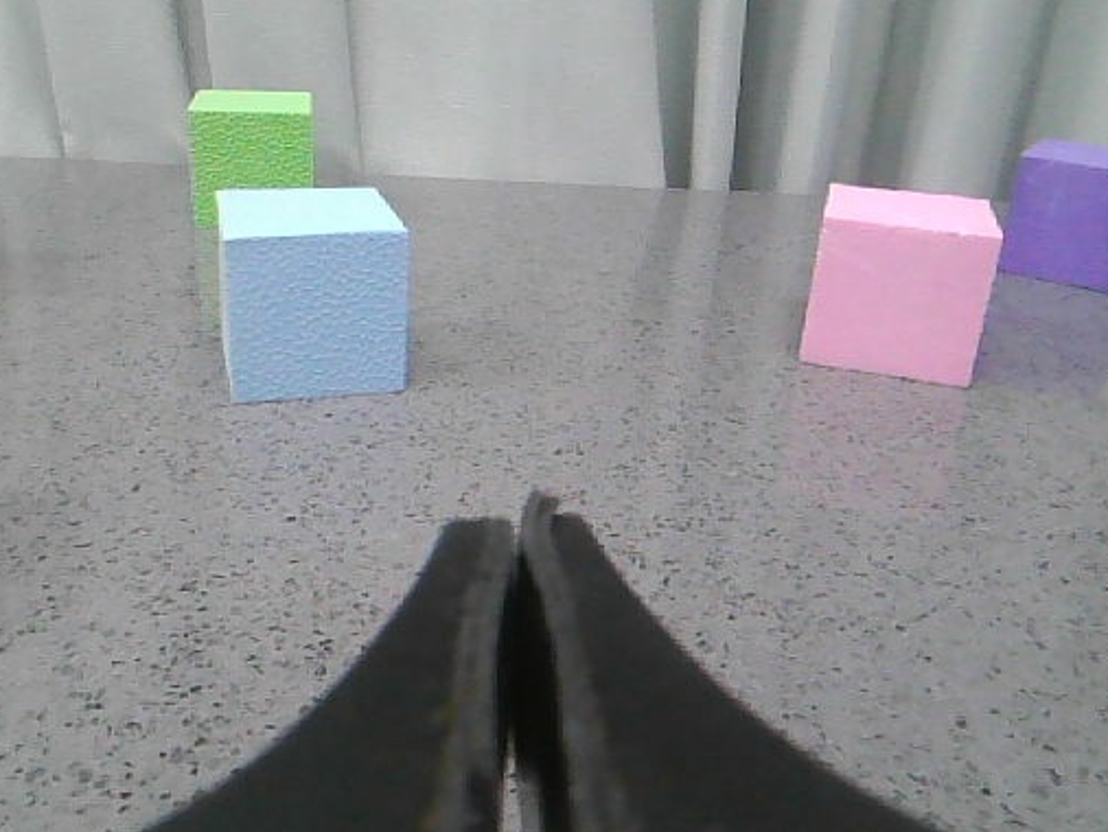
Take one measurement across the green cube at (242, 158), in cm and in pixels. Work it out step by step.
Physical size ≈ 6.1 cm
Opposite edges: (189, 158), (314, 158)
Size in pixels = 314 - 189 = 125 px
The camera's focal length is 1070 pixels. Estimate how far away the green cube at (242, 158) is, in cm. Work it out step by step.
Distance = focal length × physical size / size in pixels = 1070 × 6.1 / 125 = 52.2 cm
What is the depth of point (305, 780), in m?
0.07
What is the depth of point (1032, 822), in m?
0.21
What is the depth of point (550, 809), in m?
0.08
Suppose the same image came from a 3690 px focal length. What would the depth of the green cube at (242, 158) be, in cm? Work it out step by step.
Distance = focal length × physical size / size in pixels = 3690 × 6.1 / 125 = 180.1 cm
